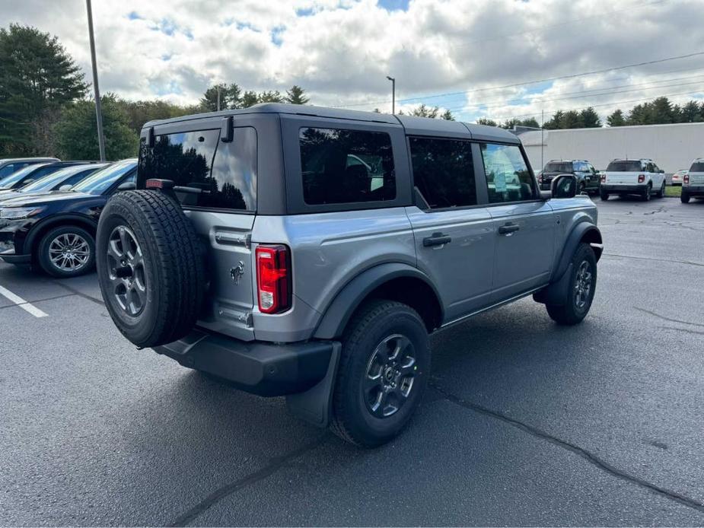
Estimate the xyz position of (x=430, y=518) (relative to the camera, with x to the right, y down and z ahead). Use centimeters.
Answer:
(37, 120, 242)

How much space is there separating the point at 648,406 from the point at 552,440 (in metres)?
0.91

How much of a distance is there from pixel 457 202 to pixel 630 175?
21.3 m

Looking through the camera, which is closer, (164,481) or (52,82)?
(164,481)

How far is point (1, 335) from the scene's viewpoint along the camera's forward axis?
5066 mm

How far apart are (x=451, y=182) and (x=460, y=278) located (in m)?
0.69

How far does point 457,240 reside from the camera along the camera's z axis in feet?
11.7

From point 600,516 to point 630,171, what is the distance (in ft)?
75.0

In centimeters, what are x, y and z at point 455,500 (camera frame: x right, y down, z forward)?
(51, 117, 254)

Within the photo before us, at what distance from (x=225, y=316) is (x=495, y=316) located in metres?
3.62

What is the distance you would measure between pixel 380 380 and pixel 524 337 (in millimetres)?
2423

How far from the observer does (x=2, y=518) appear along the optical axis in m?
2.41

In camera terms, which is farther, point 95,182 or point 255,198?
point 95,182

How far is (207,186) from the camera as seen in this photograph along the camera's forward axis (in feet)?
9.86

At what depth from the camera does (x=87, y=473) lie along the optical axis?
2768 millimetres

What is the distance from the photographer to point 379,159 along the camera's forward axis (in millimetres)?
3211

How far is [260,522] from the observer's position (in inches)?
94.7

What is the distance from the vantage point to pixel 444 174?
3.67 meters

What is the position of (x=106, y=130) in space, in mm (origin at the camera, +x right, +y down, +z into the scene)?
(-13250, -7222, 27828)

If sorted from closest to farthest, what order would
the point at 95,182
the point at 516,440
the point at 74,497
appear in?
the point at 74,497 → the point at 516,440 → the point at 95,182

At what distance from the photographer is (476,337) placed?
4.98 m

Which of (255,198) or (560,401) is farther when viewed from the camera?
(560,401)

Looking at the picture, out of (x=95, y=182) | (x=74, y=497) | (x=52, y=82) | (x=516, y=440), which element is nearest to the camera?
(x=74, y=497)
